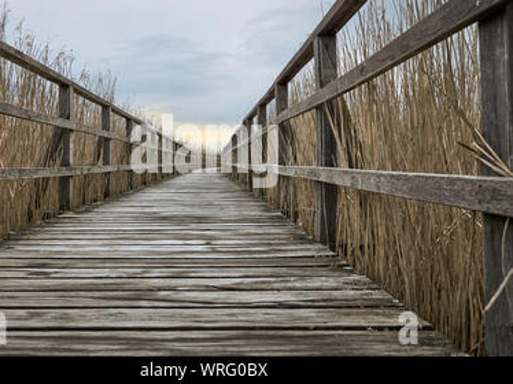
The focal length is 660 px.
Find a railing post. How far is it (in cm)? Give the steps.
Pixel: (325, 141)
Opposite edges: (325, 37), (333, 248)
Span in the image = √((333 − 325)² + (248 − 37)²) = 211 px
Real span ≈ 99.7 cm
Depth = focal length × real span / span in the image = 660 × 99.7 / 211 = 311.9 cm
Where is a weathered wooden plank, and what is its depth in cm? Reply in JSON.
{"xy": [135, 262], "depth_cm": 284.1}
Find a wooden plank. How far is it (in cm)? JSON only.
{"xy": [129, 270], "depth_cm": 268.9}
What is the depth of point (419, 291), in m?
2.19
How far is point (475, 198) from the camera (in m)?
1.76
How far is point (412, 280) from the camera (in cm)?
220.3
